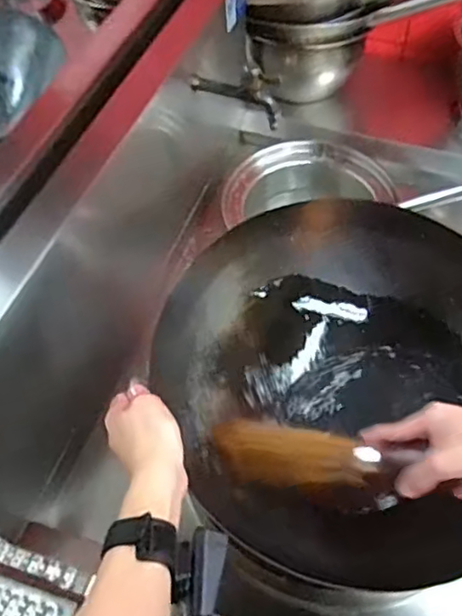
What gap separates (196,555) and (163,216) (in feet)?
2.485

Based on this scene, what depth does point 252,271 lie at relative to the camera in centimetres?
82.6

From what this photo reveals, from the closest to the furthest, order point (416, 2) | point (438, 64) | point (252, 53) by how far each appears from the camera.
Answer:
point (416, 2) → point (252, 53) → point (438, 64)

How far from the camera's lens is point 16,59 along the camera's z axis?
116.2cm

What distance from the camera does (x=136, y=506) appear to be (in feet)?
1.566

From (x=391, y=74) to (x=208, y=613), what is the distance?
4.221 feet

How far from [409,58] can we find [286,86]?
0.324m

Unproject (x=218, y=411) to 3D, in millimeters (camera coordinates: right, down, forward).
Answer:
(-15, 132, 767)

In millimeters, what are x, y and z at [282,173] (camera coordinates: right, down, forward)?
(93, -240, 1089)

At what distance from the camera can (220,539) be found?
49.2cm

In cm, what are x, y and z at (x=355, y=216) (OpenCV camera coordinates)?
(18.0, -13.2, 86.3)

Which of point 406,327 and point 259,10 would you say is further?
point 259,10

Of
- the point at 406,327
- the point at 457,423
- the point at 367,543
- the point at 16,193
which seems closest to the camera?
the point at 457,423

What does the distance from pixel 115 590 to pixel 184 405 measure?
336 millimetres

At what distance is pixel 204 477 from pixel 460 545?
11.04 inches

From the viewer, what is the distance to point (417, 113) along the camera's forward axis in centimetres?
141.8

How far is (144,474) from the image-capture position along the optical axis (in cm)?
49.8

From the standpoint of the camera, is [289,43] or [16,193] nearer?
[16,193]

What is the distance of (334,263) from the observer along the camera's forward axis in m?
0.883

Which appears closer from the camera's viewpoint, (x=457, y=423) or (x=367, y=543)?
(x=457, y=423)

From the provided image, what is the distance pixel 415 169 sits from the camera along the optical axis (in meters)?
1.186

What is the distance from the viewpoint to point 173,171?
44.82 inches

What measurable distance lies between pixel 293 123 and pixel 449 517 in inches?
36.96
